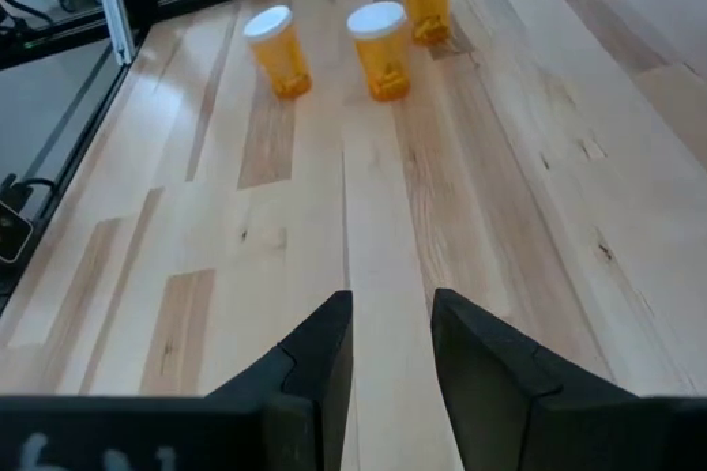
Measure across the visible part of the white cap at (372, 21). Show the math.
Actual span ≈ 4.3 cm
Edges: (349, 29), (404, 11)
Span in the image = √((404 − 349)² + (29 − 11)²) = 58 px
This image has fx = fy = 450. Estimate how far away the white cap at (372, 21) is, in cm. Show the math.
Depth = focal length × actual span / span in the image = 450 × 4.3 / 58 = 33.4 cm
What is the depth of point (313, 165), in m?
0.353
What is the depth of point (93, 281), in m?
0.335
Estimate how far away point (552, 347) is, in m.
0.218
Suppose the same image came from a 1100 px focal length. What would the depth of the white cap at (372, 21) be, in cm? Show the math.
Depth = focal length × actual span / span in the image = 1100 × 4.3 / 58 = 81.6 cm
